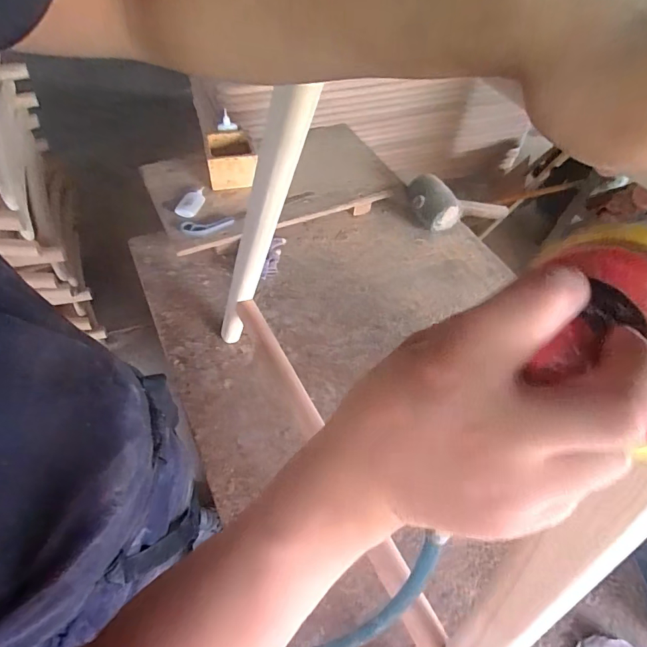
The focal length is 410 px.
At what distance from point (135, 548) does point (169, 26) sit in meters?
0.451

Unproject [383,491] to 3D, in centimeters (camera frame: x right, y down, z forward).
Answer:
(2.9, 8.2, 19.8)

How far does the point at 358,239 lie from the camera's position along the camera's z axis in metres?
1.027

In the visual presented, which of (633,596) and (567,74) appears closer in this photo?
(567,74)

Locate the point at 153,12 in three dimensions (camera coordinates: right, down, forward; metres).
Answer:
(-0.091, -0.165, 0.227)

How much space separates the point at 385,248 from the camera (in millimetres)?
1008

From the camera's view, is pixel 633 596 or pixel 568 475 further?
pixel 633 596

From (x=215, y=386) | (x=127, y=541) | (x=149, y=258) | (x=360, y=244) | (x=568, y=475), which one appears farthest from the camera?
(x=360, y=244)

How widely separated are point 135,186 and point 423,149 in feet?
4.633

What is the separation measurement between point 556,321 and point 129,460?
0.357 m

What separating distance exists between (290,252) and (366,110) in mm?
1020

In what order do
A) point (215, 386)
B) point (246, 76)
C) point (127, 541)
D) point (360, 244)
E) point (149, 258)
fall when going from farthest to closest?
1. point (360, 244)
2. point (149, 258)
3. point (215, 386)
4. point (127, 541)
5. point (246, 76)

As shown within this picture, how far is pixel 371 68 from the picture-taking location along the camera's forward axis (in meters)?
0.230

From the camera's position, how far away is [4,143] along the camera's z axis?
1.107m

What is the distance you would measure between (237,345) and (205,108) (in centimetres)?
108.9

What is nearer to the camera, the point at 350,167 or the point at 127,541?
the point at 127,541

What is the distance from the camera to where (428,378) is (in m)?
0.175

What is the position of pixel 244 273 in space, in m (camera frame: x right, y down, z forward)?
(-0.125, -0.077, 0.652)

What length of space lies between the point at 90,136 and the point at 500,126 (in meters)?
1.920

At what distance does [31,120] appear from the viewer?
4.024 feet

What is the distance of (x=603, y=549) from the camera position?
0.246 m

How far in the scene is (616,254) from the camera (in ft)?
0.651

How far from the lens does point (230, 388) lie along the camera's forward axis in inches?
29.54
